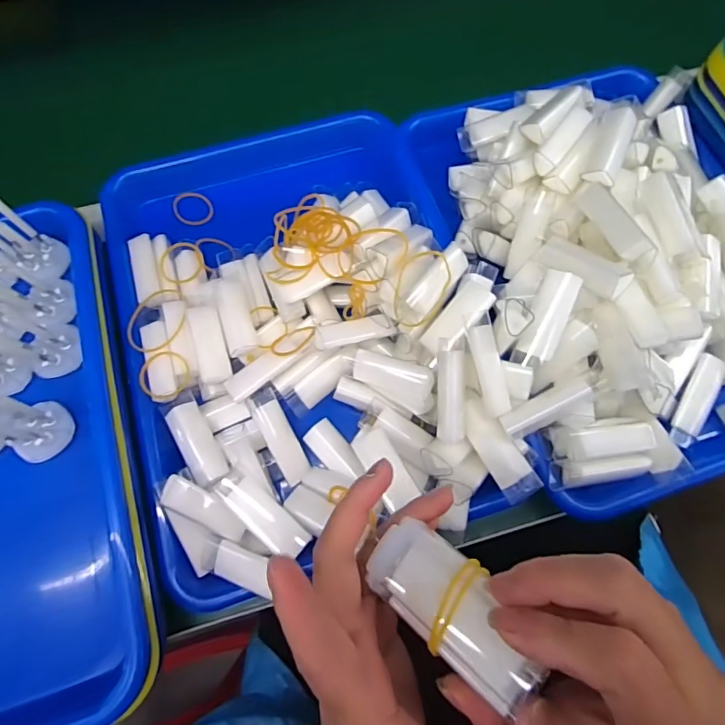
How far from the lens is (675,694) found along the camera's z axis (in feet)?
0.559

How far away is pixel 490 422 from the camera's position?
0.305 m

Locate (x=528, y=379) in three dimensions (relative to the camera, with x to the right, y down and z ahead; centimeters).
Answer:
(10.3, 0.9, 30.7)

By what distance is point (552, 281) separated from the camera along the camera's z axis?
0.984ft

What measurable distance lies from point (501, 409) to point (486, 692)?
15.1 centimetres

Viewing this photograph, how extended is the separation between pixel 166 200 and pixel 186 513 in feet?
0.841

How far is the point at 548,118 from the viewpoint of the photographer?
0.336 m

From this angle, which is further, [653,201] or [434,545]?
[653,201]

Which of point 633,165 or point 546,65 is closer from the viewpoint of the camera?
point 633,165

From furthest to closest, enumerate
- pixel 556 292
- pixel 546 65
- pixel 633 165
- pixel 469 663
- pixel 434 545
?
1. pixel 546 65
2. pixel 633 165
3. pixel 556 292
4. pixel 434 545
5. pixel 469 663

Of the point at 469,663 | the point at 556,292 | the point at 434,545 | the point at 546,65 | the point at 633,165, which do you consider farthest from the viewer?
the point at 546,65

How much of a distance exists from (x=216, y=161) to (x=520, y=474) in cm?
34.9

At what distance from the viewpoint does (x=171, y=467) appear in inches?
12.63

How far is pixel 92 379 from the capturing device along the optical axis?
1.001ft

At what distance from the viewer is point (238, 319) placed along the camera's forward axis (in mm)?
344

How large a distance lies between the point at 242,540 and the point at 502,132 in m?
0.344

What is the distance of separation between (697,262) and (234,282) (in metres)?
0.307

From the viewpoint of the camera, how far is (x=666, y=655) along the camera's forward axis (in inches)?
6.82

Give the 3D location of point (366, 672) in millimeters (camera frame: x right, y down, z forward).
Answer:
(1, 111, 184)

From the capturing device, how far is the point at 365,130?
39.7 cm

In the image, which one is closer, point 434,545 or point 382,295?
point 434,545

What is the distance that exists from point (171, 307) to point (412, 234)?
0.610ft

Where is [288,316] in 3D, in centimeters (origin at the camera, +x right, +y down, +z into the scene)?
(-5.5, -3.5, 34.6)
